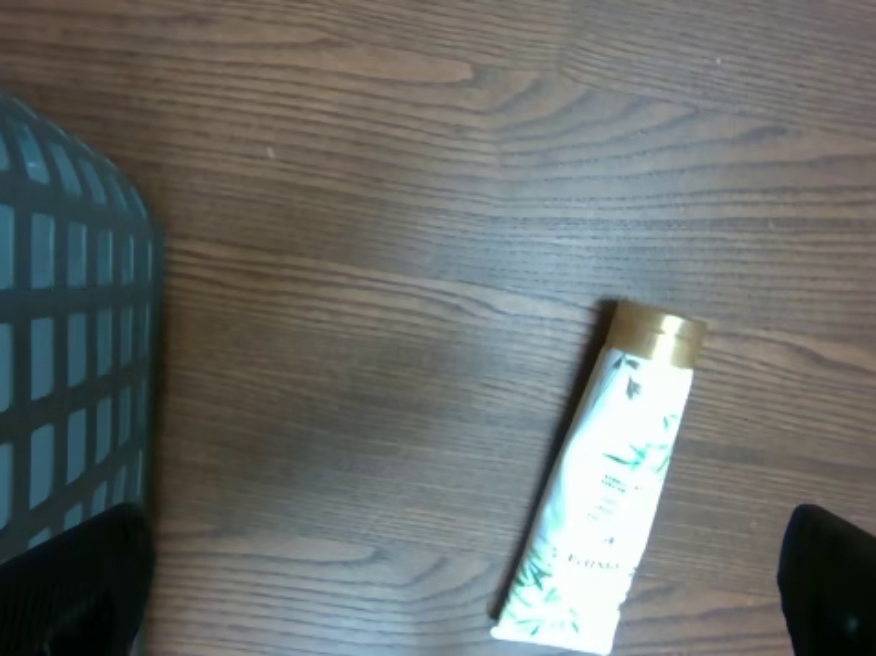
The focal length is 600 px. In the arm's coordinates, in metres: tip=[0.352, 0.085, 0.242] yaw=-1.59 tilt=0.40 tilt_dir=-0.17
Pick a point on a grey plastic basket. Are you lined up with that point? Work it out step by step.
Grey plastic basket: pixel (19, 265)
Going straight down, the gripper lands at: (428, 362)
Offset right in the picture ≈ -0.129 m
Offset up in the picture ≈ 0.047 m
Picture right, in the arm's axes = (cos(yaw), sin(yaw)) = (cos(-1.59), sin(-1.59)) = (-0.019, -1.000)
Picture up, in the arm's axes = (-sin(yaw), cos(yaw)) = (1.000, -0.019)
Move = offset right · picture right + offset up · picture up = -0.129 · (-0.019, -1.000) + 0.047 · (1.000, -0.019) = (0.049, 0.128) m
Target = tip + move = (0.352, 0.085) + (0.049, 0.128) = (0.401, 0.213) m
Distance to move = √(0.049² + 0.128²) = 0.137 m
Lined up (within 0.02 m)? 0.137 ≥ 0.02, so no
